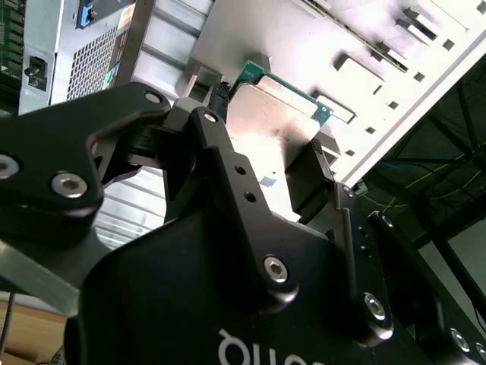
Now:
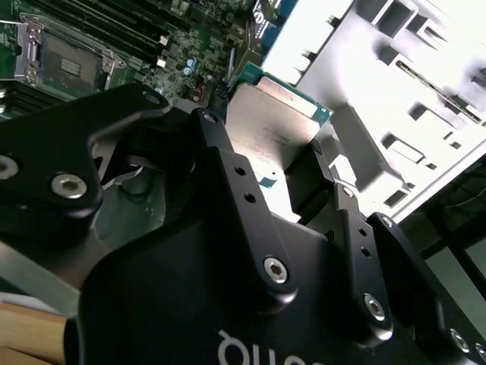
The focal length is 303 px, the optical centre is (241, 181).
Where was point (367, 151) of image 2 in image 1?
hidden
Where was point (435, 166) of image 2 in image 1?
[373, 129]
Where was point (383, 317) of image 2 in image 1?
on the gripper
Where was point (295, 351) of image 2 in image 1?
on the gripper
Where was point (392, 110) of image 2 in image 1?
[313, 59]
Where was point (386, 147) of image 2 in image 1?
hidden
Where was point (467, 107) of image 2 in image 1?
[391, 52]
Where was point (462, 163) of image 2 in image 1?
[402, 126]
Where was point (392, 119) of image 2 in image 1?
[315, 70]
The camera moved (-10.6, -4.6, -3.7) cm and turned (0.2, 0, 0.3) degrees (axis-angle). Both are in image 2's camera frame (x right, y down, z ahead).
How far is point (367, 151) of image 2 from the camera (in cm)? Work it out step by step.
In image 1: hidden, so can't triangulate
Depth ≈ 28.7 cm
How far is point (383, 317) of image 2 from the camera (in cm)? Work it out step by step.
In image 1: it moves with the camera, so can't triangulate
Depth ≈ 7.3 cm
